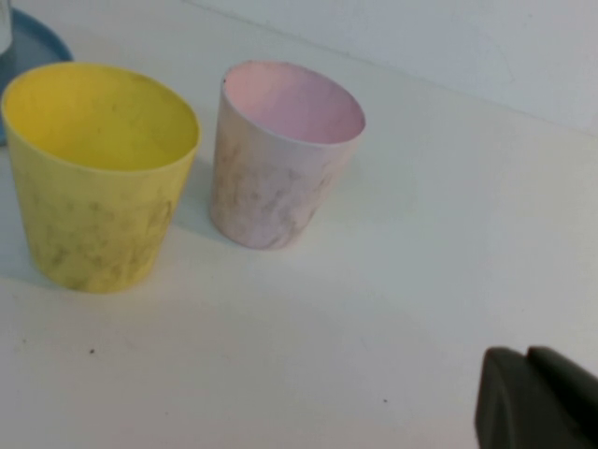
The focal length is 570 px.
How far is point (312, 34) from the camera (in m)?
0.67
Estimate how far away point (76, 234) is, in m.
0.28
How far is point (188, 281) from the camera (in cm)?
34.9
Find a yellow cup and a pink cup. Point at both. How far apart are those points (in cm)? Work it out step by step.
Yellow cup: at (94, 179), depth ~ 24.3 cm
Pink cup: at (281, 154), depth ~ 31.1 cm
Offset in the image plane ~ 8.0 cm
Depth offset = 31.1 - 24.3 = 6.8 cm
Total distance = sqrt(offset in the image plane**2 + depth offset**2) = sqrt(8.0**2 + 6.8**2) = 10.5 cm
